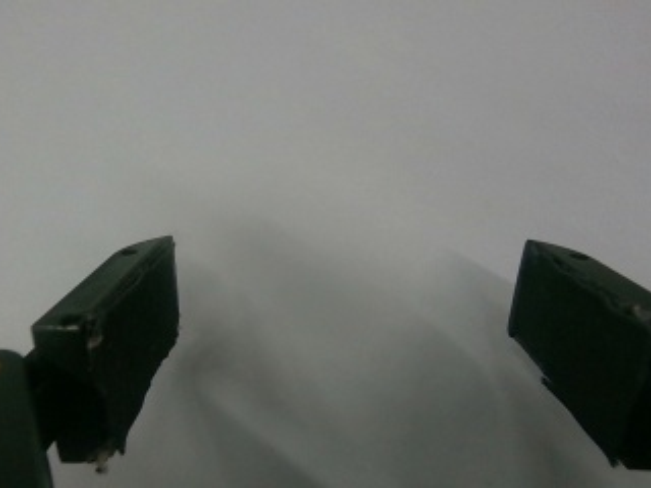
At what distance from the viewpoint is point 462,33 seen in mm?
210

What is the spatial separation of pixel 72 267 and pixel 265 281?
0.06m

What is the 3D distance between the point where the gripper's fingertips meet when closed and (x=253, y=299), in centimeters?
2.9

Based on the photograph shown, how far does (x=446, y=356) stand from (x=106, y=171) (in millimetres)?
123

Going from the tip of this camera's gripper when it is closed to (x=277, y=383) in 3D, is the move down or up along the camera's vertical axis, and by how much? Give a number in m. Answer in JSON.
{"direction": "down", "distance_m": 0.030}

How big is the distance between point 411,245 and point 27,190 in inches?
4.97

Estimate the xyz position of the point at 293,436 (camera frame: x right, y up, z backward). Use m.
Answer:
(-0.008, -0.048, -0.110)

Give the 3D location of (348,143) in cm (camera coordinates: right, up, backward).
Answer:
(0.8, 3.7, -16.4)

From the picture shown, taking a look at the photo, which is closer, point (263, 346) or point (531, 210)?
point (263, 346)

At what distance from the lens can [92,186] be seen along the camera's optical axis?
142 mm

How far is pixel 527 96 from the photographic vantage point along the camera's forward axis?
19.0 cm

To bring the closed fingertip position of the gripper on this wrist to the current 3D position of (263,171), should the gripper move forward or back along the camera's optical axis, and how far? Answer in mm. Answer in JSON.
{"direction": "forward", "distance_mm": 40}

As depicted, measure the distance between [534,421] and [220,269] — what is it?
0.312 ft

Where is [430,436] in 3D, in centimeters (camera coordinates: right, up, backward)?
(2.6, -4.9, -11.3)

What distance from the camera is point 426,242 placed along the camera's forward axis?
0.474 ft

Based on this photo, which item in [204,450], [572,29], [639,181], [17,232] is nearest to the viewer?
[204,450]

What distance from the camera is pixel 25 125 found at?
153 mm

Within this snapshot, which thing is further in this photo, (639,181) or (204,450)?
(639,181)

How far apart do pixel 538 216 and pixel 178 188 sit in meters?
0.12

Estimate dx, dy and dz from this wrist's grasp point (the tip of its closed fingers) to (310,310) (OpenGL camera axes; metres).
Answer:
(-0.007, -0.013, -0.015)

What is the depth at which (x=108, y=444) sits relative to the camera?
0.07 metres

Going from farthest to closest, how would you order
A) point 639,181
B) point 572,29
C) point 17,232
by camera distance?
1. point 572,29
2. point 639,181
3. point 17,232

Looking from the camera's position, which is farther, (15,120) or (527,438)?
(15,120)

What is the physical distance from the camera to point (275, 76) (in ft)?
0.59

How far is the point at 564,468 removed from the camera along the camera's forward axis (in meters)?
0.11

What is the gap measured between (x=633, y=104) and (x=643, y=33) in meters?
0.06

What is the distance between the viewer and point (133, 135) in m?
0.16
